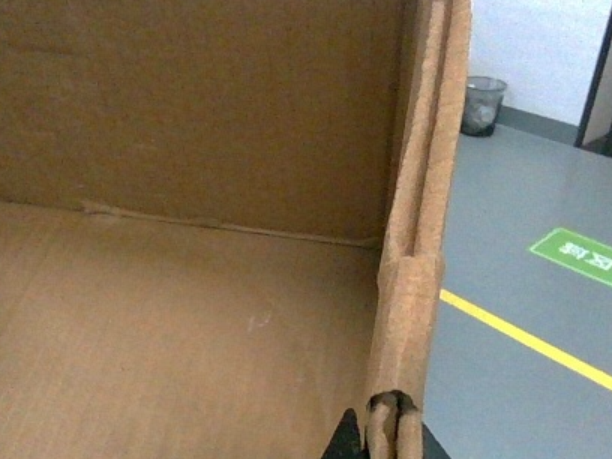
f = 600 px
Operator: distance camera the point at <36, 441>
Report lengths in cm. Roughly is fine. Answer in JSON.
Robot: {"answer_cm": 26}
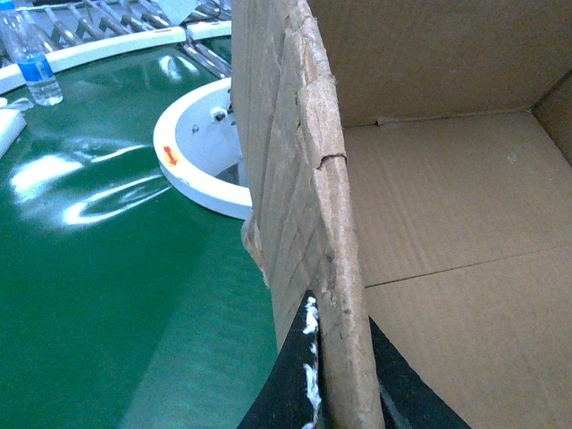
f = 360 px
Operator: distance camera the box at <295, 179>
Report lengths in cm. Roughly is fine. Answer in JSON.
Robot: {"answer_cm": 10}
